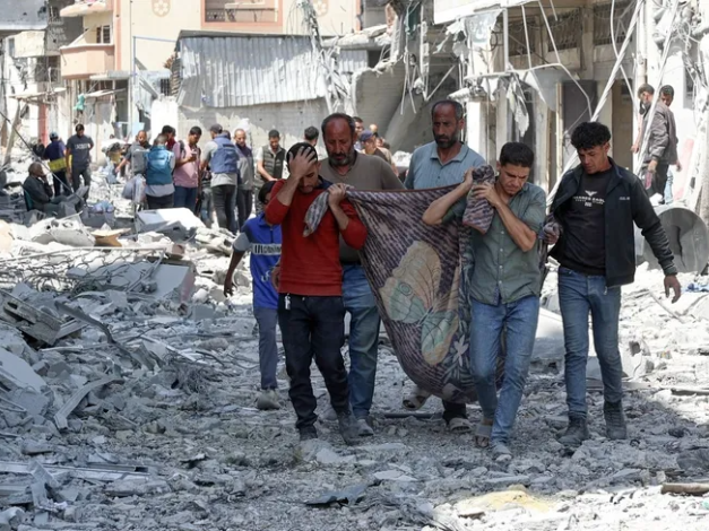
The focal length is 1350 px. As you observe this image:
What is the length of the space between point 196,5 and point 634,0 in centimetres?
4003

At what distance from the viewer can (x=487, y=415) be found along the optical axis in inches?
283

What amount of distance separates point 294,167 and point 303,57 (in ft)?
112

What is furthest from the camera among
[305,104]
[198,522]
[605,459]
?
[305,104]

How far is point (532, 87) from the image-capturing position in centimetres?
2662

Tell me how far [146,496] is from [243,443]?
135 cm

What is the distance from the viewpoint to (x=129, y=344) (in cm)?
1051

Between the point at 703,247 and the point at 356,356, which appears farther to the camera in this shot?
the point at 703,247

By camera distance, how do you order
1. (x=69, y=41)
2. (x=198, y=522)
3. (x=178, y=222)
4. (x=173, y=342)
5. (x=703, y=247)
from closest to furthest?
(x=198, y=522) < (x=173, y=342) < (x=703, y=247) < (x=178, y=222) < (x=69, y=41)

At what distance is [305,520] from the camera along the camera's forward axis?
5.82 metres

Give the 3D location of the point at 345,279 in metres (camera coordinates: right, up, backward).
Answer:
(-0.05, -0.08, -7.41)

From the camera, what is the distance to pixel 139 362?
964 cm

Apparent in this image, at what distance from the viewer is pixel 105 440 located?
7384 mm

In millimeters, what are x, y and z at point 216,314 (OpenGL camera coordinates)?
(-1333, -475, -13021)

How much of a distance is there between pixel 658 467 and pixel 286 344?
204 centimetres

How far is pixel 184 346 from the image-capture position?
36.3 feet

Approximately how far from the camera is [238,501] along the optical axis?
6.16 m

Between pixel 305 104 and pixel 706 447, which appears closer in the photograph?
pixel 706 447

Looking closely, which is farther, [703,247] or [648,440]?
[703,247]

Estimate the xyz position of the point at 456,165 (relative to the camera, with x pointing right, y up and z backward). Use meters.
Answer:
(0.56, 0.55, -7.40)

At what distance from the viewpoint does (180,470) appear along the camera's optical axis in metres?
6.72

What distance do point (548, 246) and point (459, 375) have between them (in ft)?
2.83

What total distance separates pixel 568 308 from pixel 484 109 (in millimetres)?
23766
